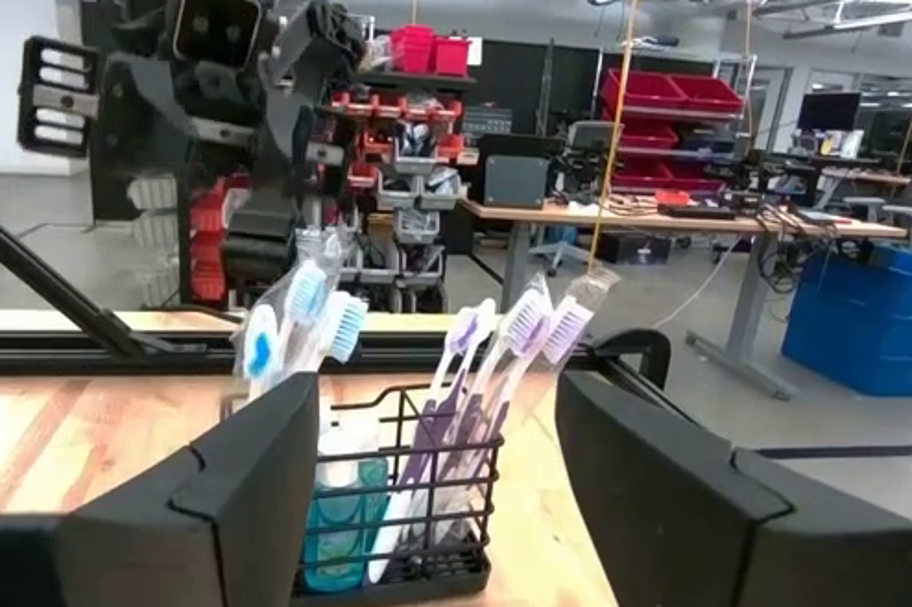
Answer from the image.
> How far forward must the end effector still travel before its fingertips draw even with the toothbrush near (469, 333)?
0.254 m
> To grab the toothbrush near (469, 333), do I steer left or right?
Right
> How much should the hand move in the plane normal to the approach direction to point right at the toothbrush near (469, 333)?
Right by 0.047 m, down by 0.104 m
